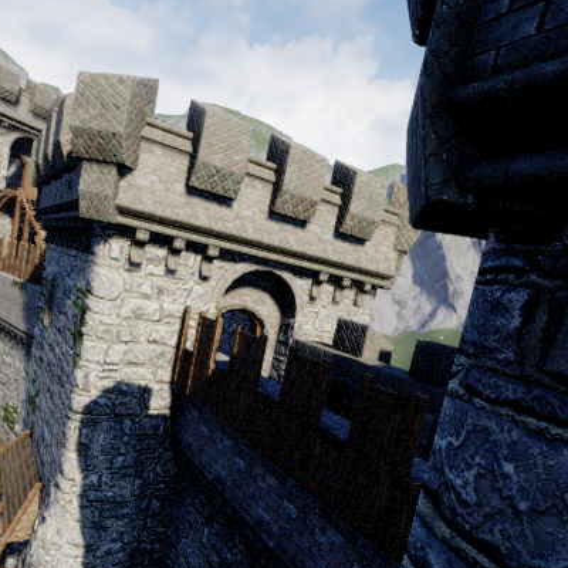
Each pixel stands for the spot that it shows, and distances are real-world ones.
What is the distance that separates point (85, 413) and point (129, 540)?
13.8 feet

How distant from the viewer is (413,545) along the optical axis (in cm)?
290

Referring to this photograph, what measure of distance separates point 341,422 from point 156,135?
7.91 meters

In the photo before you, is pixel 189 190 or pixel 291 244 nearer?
pixel 189 190

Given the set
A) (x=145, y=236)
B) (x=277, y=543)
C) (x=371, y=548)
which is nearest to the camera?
(x=371, y=548)

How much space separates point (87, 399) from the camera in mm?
11276

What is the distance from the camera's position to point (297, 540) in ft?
25.0

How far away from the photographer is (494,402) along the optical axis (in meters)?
2.60

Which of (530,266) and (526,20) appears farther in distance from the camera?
(530,266)

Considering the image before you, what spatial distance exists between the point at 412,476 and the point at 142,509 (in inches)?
371

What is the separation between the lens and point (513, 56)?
7.91 feet

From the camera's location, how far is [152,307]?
12035mm

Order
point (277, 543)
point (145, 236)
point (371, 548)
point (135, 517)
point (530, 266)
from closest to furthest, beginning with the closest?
point (530, 266)
point (371, 548)
point (277, 543)
point (145, 236)
point (135, 517)

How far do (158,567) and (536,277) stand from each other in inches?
571

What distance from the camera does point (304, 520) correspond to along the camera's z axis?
7.57 meters

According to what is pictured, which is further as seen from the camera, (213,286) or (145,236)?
(213,286)

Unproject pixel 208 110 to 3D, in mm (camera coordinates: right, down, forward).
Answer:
(-1880, -4111, 11364)

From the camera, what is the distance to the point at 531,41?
7.71 feet

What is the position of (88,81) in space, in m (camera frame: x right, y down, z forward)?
(-4.39, -4.44, 10.38)

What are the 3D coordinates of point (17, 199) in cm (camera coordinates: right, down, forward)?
(-1819, -565, 3044)

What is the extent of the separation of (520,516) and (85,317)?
36.2ft

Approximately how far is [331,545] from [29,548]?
9667 millimetres

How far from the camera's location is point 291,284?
569 inches
